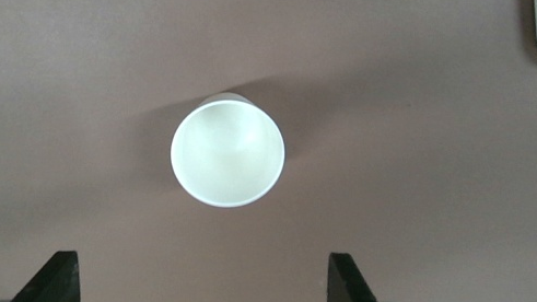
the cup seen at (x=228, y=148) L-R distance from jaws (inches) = right 0.3
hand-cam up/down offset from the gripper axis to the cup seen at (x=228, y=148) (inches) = up 0.6
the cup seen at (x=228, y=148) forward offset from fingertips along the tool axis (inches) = 8.3
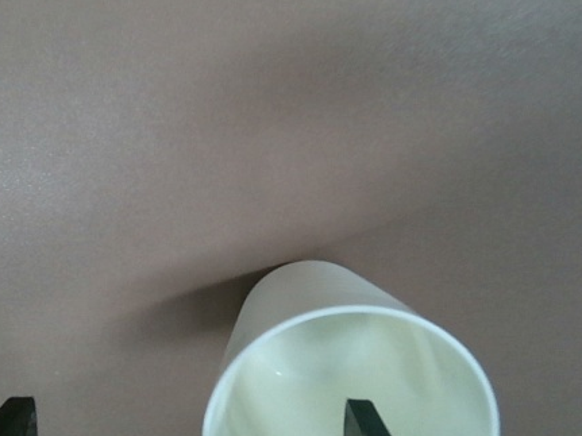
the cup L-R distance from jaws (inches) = right 2.0
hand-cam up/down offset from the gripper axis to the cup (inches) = up 0.5
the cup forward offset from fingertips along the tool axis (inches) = 2.2
